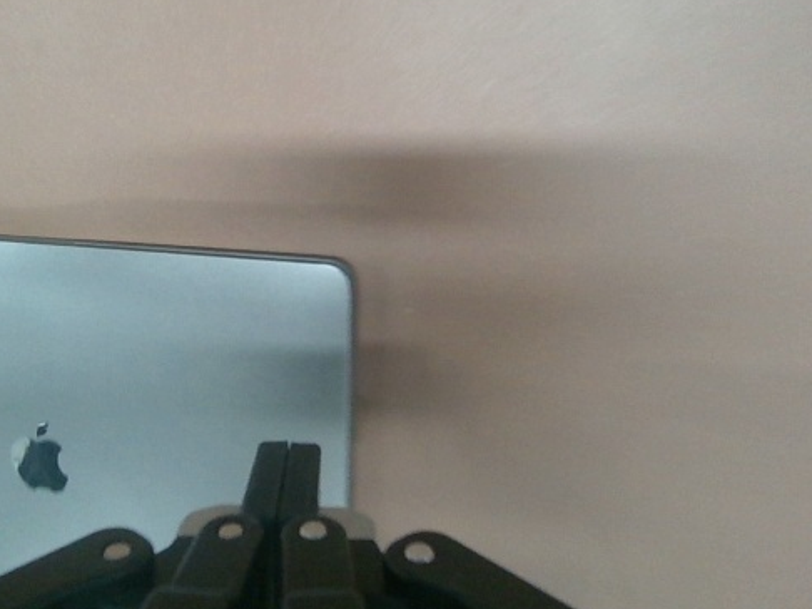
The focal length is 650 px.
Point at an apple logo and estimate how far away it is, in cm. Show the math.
Pixel: (35, 455)
Endpoints: (27, 438), (56, 491)
Size in the image = sqrt((56 - 27)^2 + (491 - 438)^2) = 60 px
Physical size: about 3.0 cm
Distance from the camera = focal length * physical size / size in the image = 650 * 3.0 / 60 = 32.5 cm
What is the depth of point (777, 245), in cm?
23.0
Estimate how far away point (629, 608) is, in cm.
27.5
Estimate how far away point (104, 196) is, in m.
0.282
